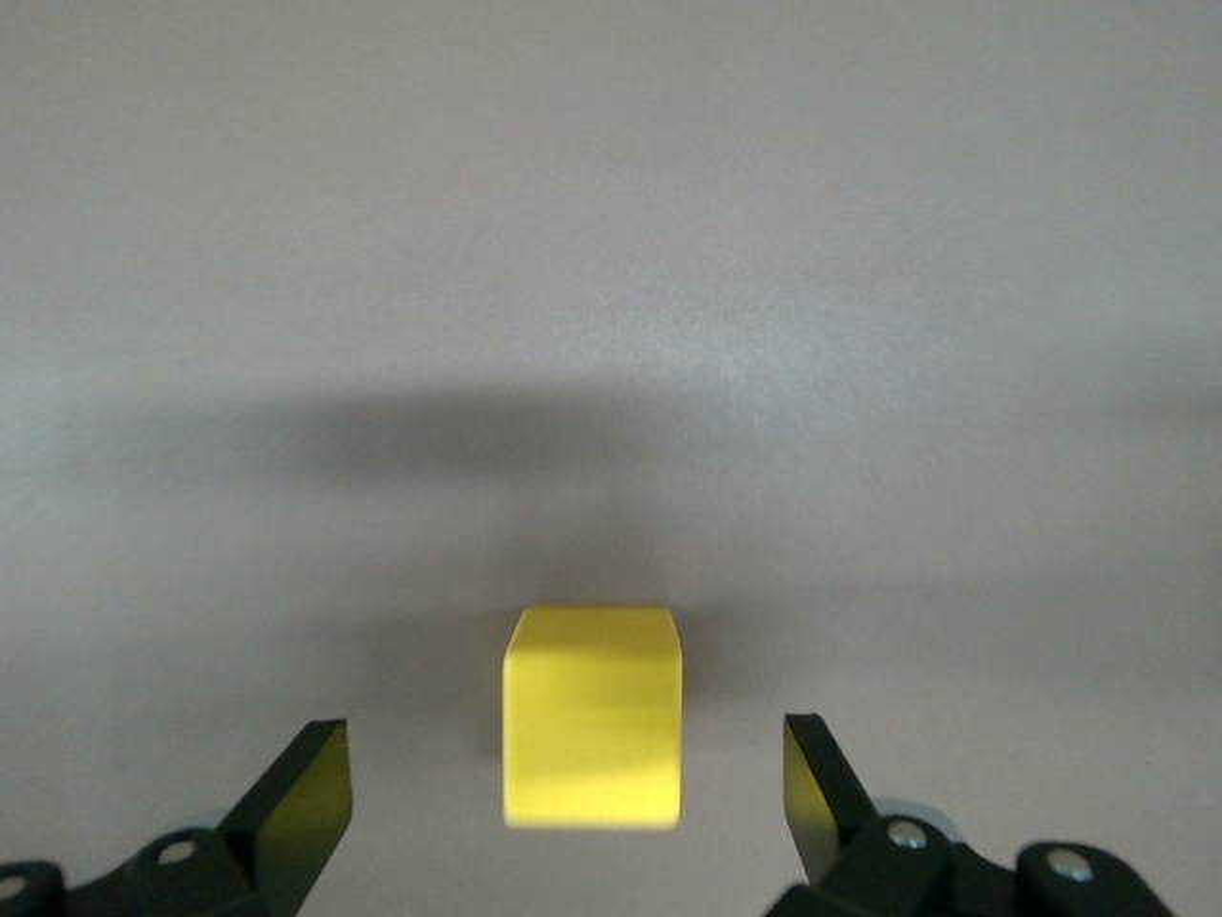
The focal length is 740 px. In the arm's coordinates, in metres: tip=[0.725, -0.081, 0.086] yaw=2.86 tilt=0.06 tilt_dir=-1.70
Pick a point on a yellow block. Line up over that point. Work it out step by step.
Yellow block: pixel (592, 711)
Where the gripper would land: (573, 690)
Error right in the image ~ 0.005 m
Error up in the image ~ -0.005 m
Image right, in the arm's axes = (cos(yaw), sin(yaw)) = (cos(2.86), sin(2.86)) = (-0.961, 0.278)
Image up, in the arm's axes = (-sin(yaw), cos(yaw)) = (-0.278, -0.961)
Move = error right * image right + error up * image up = 0.005 * (-0.961, 0.278) + (-0.005) * (-0.278, -0.961) = (-0.003, 0.006) m
Goal = tip + move = (0.725, -0.081) + (-0.003, 0.006) = (0.722, -0.075) m
Length of the move = sqrt((-0.003)**2 + 0.006**2) = 0.007 m
Lined up before moving (within 0.02 m)? 0.007 < 0.02, so yes
